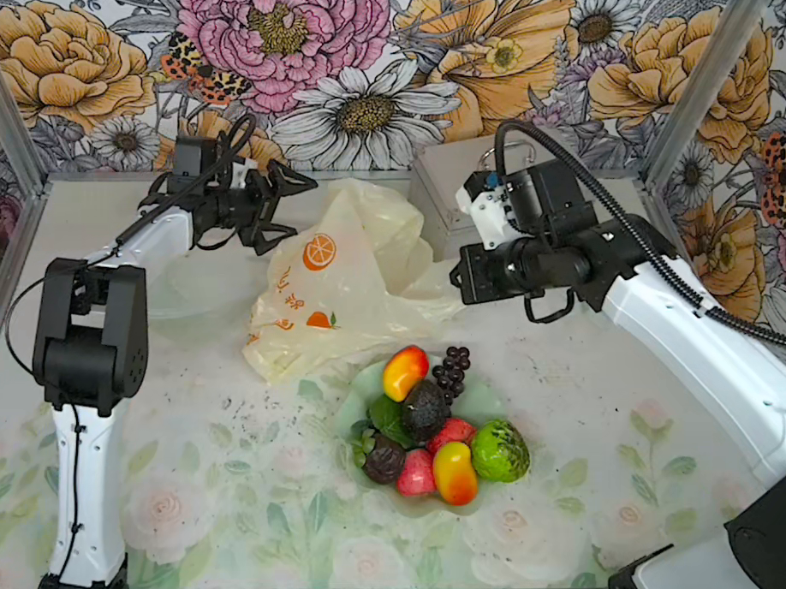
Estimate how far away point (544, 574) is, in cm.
80.5
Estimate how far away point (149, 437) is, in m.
0.916
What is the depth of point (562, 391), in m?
0.971
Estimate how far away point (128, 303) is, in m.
0.608
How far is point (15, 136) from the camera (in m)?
1.183
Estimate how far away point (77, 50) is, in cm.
108.5
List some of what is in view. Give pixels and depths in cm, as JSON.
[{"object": "dark brown mangosteen", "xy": [384, 462], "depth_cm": 80.8}, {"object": "pink red peach", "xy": [416, 478], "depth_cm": 81.5}, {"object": "green leaf fruit", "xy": [387, 415], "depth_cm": 86.4}, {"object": "dark avocado", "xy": [428, 406], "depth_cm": 83.0}, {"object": "dark purple grape bunch", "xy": [449, 374], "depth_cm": 90.5}]
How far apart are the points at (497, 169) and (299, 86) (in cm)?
51.5
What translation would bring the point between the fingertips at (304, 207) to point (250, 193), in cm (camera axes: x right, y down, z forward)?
-7.6, -1.8, -6.8
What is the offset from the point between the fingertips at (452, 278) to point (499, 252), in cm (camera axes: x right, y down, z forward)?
2.8, -3.6, -11.6
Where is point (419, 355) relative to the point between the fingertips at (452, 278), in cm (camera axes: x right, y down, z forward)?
-2.9, 11.2, 7.7
